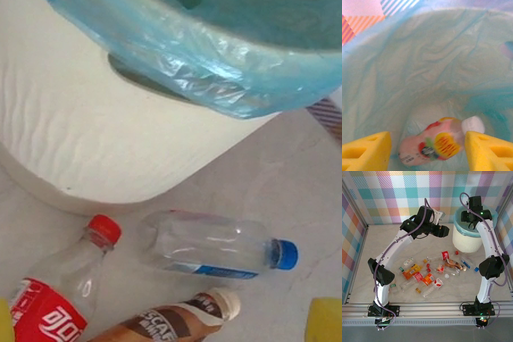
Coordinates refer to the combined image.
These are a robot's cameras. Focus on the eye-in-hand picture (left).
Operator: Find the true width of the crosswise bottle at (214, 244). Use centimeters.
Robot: 5.7 cm
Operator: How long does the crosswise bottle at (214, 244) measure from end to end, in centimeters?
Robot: 16.6 cm
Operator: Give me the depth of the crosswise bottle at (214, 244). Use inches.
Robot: 16.6 in
